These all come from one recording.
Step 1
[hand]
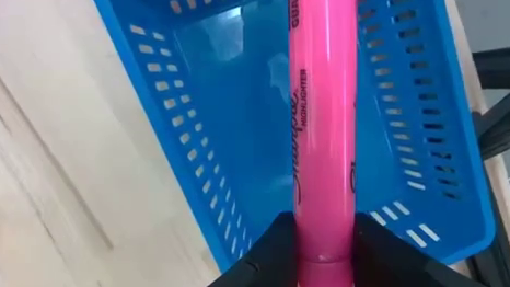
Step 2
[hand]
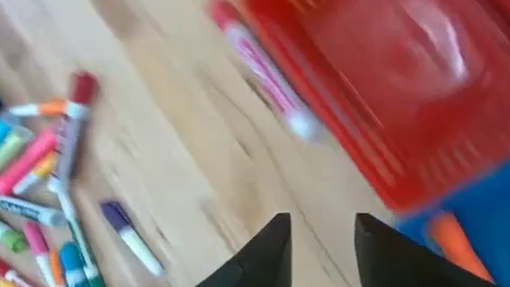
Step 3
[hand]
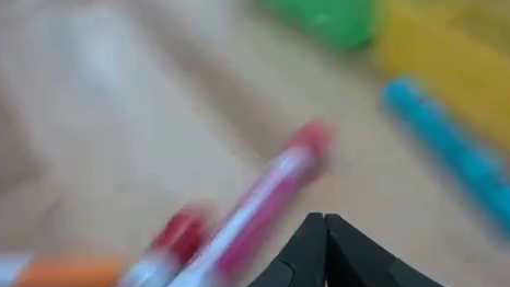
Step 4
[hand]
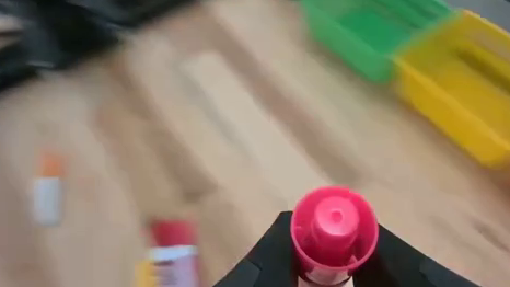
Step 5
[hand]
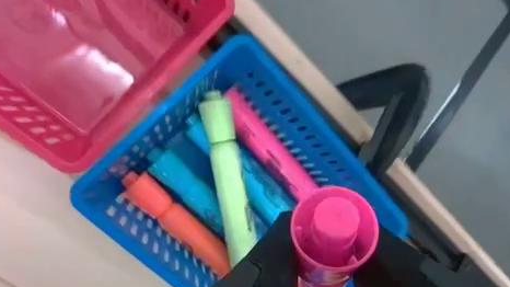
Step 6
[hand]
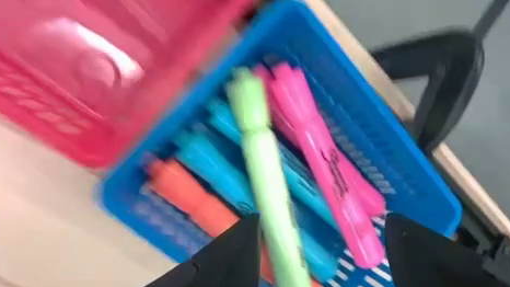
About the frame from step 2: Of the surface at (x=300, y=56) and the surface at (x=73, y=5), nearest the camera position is the surface at (x=300, y=56).
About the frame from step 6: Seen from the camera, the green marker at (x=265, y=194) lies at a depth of 0.173 metres.
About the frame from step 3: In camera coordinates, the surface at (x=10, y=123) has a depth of 0.229 metres.
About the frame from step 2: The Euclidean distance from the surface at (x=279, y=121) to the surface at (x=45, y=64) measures 0.259 metres.
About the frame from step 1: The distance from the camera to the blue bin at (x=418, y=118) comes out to 0.161 metres.
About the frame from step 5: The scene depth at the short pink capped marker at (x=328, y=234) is 0.071 metres.
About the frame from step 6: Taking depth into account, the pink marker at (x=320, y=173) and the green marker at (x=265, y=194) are 0.032 metres apart.
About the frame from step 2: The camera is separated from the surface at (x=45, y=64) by 0.375 metres.
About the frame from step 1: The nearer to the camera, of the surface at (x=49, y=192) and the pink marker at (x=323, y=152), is the pink marker at (x=323, y=152).
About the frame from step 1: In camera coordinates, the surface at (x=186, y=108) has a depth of 0.156 metres.
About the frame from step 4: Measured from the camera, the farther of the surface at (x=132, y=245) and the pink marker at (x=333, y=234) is the surface at (x=132, y=245).
